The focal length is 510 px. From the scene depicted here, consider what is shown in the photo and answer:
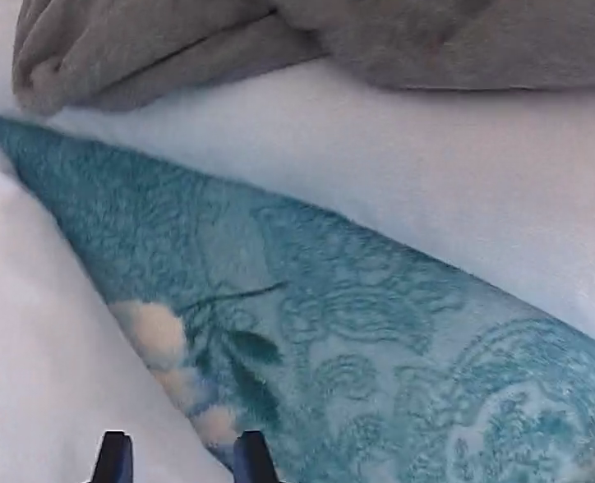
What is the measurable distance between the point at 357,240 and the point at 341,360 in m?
0.04

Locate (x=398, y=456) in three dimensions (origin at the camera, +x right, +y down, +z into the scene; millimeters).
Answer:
(35, 67, 150)

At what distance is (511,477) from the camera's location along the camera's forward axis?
0.462 feet

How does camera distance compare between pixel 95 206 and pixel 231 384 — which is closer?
pixel 231 384

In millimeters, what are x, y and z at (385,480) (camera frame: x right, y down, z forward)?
(31, 75, 149)

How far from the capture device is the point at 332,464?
0.15 meters

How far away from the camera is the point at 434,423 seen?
15.0cm

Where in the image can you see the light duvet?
[468, 178]

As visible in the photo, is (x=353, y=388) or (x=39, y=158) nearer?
(x=353, y=388)

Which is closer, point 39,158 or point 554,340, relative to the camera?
point 554,340

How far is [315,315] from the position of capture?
16.5 centimetres

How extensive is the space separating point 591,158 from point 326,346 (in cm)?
10.3

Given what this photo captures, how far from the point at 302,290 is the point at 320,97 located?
62mm

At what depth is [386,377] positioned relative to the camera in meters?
0.16

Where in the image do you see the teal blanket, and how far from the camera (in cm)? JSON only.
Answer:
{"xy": [386, 344], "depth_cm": 15.9}

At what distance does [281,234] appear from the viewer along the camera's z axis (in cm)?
17.2

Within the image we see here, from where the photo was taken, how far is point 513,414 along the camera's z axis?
146 mm

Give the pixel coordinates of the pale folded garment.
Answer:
(7, 377)

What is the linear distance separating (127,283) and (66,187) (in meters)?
0.05

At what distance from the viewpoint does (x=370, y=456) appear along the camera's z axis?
0.498 feet
